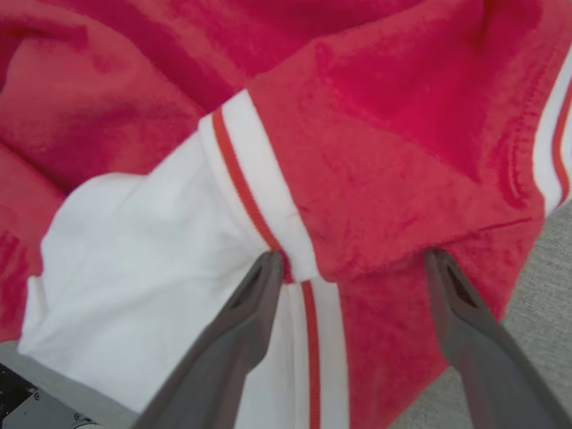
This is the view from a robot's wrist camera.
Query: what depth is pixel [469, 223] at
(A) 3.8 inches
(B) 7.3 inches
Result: (A)
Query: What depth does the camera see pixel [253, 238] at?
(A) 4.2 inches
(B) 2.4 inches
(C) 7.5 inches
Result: (A)
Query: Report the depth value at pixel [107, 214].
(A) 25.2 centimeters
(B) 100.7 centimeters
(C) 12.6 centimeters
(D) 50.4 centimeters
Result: (C)
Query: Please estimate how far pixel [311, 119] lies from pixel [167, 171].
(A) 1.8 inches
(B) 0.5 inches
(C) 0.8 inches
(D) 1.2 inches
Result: (A)
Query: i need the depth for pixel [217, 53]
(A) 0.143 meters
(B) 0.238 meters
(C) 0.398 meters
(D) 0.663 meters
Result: (A)
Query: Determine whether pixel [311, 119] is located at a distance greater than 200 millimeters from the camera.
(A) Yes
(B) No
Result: (B)
